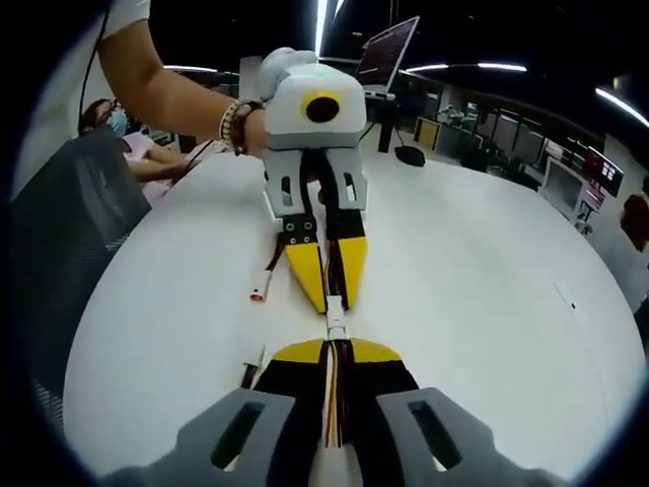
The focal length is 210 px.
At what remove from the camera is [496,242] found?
0.765 feet

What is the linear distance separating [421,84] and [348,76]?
6.354 meters

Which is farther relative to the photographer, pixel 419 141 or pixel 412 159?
pixel 419 141

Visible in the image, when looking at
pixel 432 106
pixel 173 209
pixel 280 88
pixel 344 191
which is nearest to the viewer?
pixel 280 88

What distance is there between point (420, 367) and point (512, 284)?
161 millimetres

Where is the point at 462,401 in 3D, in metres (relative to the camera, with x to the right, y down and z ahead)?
(0.084, 0.100, 0.091)

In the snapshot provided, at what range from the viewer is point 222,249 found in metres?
0.185

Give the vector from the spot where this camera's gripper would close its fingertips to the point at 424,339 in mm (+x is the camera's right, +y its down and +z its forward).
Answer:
(53, 10, 3)

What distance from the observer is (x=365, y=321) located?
0.141 metres

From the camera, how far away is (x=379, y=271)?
0.179 metres

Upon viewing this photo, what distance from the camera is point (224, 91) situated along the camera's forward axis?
4806 millimetres

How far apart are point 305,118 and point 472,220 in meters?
0.276

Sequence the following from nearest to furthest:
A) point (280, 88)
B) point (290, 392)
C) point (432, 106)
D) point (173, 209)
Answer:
point (290, 392) → point (280, 88) → point (173, 209) → point (432, 106)

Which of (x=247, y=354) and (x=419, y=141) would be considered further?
(x=419, y=141)

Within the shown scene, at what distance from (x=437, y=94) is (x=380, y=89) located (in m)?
5.804

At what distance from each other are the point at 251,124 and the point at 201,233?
0.127 meters

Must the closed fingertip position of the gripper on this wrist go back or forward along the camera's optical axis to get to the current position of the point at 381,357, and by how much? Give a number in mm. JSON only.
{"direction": "back", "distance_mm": 45}

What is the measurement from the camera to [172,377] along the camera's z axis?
8.9cm

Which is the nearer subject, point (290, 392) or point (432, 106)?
point (290, 392)

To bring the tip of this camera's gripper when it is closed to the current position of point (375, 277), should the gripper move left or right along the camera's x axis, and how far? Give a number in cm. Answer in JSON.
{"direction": "right", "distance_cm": 2.5}

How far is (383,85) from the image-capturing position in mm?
380

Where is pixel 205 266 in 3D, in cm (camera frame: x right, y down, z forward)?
(-11.3, 1.8, 16.6)

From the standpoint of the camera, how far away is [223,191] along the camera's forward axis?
27.9 cm

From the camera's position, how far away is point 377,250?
0.201 m

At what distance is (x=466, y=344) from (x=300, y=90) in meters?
0.210

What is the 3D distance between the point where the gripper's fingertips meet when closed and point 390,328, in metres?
0.031

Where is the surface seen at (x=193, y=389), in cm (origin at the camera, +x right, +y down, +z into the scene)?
(-8.4, 8.7, 8.8)
